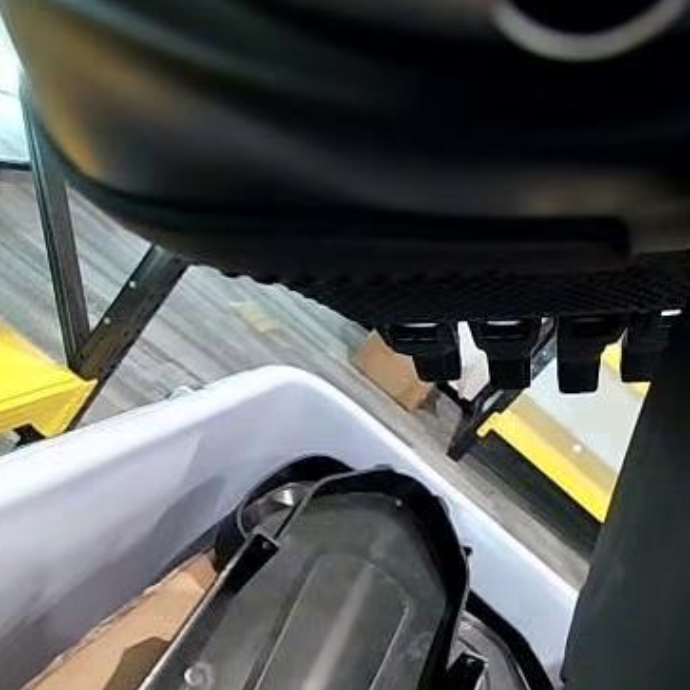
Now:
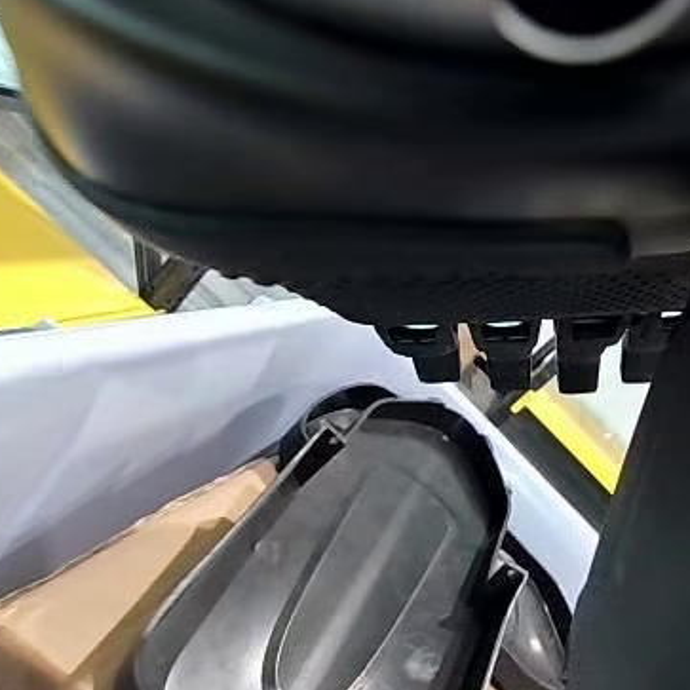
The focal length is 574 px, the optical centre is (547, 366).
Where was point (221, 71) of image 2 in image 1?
on the gripper
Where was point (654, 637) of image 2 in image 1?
on the gripper
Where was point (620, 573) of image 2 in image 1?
on the gripper
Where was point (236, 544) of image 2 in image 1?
out of view
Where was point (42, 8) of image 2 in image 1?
on the gripper
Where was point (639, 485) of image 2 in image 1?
on the gripper
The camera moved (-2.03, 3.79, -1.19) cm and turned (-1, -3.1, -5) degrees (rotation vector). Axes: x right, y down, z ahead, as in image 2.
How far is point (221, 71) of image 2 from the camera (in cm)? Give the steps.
Same point in image 1: it moves with the camera, so can't triangulate
Depth: about 4.9 cm
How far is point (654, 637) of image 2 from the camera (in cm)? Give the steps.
Same point in image 1: it moves with the camera, so can't triangulate
Depth: about 7.5 cm
